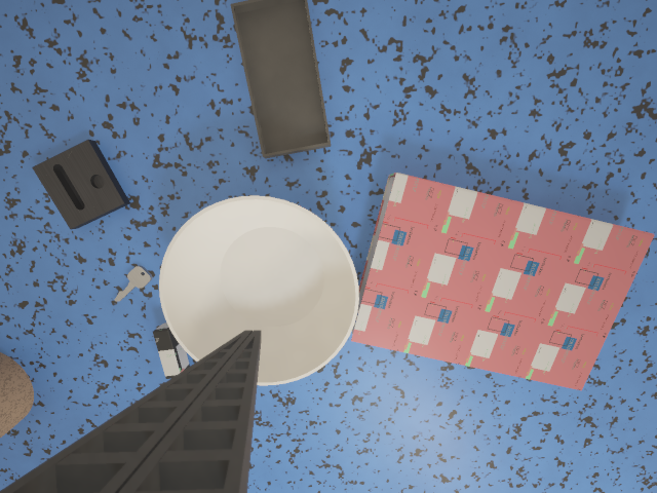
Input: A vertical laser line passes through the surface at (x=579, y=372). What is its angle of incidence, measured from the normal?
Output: 0°
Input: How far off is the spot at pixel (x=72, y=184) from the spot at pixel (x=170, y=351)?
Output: 0.195 m
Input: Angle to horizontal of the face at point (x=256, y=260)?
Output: 0°
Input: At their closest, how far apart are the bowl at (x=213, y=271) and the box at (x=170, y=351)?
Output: 0.043 m
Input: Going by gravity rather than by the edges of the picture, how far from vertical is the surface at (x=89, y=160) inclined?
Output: 90°
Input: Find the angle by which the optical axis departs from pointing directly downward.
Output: 11°
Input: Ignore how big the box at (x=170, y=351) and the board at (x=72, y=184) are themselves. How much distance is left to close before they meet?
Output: 0.127 m
